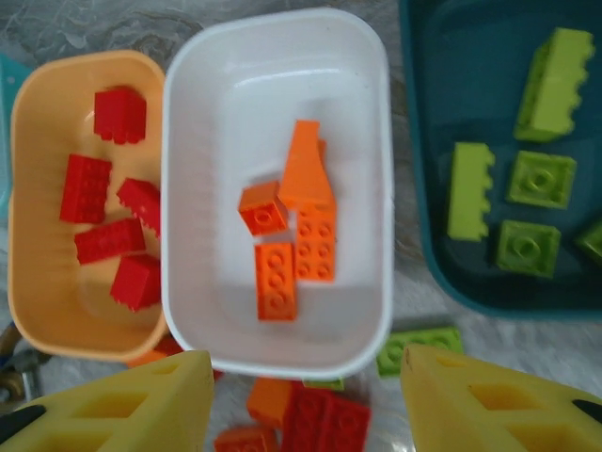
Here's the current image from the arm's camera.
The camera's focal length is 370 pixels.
Q: What's the physical length of the red block at (87, 179) in cm? Answer in JSON.
A: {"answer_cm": 6.2}
Q: Give the 3D distance separating the orange tray at (63, 308) and the orange brick at (268, 400). Report lengths in cm. Answer in JSON.
A: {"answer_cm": 21.4}
Q: Depth-wise, which is further back, the orange brick at (268, 400) or the red block at (87, 179)? Answer in JSON.
A: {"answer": "red block"}
